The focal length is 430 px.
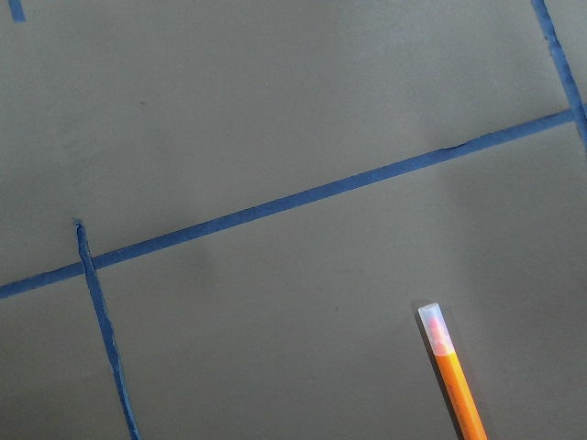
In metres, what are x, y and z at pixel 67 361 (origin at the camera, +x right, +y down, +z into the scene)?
(-0.177, 0.110, 0.333)

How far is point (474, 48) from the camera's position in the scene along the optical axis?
0.34 m

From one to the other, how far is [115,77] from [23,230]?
0.469ft

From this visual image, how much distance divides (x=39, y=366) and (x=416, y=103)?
362 mm

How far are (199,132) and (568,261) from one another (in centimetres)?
30.4

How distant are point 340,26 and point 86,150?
0.743 feet

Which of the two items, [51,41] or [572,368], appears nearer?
[572,368]

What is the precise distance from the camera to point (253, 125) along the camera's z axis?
1.109 feet

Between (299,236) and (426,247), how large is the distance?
99 mm

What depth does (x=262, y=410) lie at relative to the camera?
0.33 m

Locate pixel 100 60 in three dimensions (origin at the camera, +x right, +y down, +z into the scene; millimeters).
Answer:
(-156, -130, 344)

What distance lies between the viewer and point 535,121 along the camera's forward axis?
1.088 ft

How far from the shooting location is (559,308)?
1.064 feet

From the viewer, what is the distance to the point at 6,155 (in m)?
0.34

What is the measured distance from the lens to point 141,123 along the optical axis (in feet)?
1.12

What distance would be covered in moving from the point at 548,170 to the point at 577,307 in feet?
0.35

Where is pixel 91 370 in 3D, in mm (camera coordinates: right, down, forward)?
(-158, 117, 333)

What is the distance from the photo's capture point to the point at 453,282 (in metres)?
0.33

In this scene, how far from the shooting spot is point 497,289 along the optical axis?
326 millimetres
